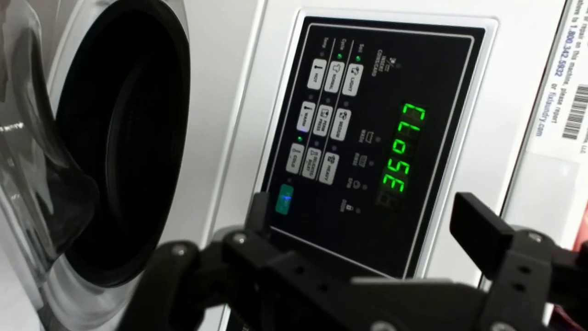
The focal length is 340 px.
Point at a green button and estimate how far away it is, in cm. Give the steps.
Position in the image: (284, 199)
Edge pixels: (280, 214), (288, 184)
Apparent span = √((288 - 280)² + (214 - 184)²) = 31 px
Real span ≈ 2.5 cm
Distance = focal length · real span / apparent span = 340 · 2.5 / 31 = 27.4 cm
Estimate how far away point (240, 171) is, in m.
0.298
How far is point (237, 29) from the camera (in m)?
0.312
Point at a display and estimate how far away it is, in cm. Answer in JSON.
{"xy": [404, 147], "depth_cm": 23.3}
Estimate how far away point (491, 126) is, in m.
0.209
